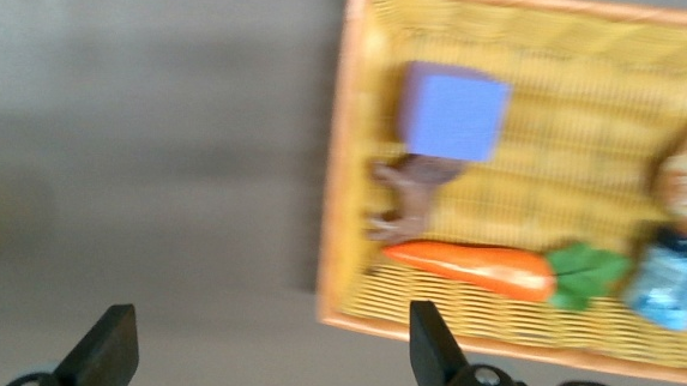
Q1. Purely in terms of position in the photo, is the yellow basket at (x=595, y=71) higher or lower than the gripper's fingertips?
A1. The yellow basket at (x=595, y=71) is higher in the photo.

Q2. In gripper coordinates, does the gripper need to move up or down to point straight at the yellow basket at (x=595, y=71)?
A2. The gripper should go up.

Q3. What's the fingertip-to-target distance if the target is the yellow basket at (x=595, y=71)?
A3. 35.7 cm, roughly.

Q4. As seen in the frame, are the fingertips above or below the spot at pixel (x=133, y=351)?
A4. In the frame, the fingertips are above the spot at pixel (x=133, y=351).

